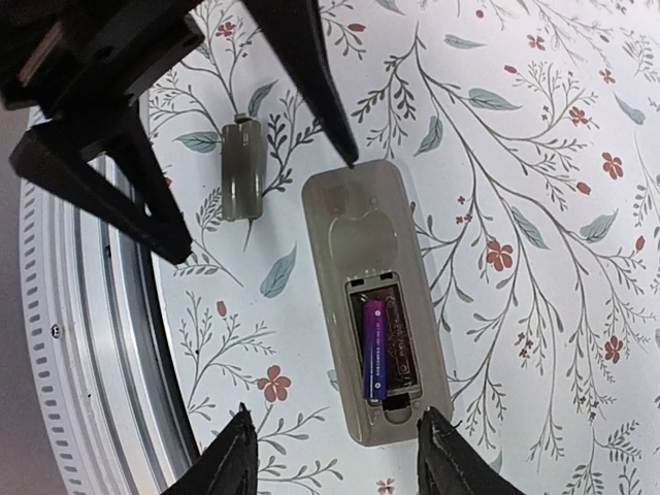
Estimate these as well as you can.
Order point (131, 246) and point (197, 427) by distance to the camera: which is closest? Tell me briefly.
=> Point (197, 427) is in front.
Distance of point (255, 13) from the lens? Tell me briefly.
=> 7.5 cm, roughly.
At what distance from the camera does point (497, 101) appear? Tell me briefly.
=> The depth is 17.5 cm.
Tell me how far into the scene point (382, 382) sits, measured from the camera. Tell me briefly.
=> Roughly 13.7 cm from the viewpoint.
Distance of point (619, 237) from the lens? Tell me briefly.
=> Around 15.1 cm.
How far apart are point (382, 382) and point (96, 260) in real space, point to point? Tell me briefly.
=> About 19.7 cm apart.
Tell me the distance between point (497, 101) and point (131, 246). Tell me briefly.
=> About 24.2 cm.
